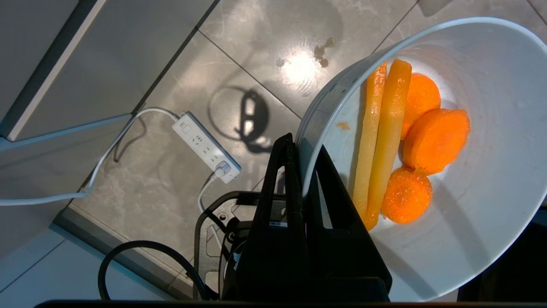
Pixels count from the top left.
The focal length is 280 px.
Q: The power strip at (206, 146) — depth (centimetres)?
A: 72.6
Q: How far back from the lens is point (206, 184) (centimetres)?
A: 78.3
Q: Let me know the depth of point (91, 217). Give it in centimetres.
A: 80.1
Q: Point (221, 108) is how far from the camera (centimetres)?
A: 73.3
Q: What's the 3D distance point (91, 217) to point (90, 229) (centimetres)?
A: 4.2
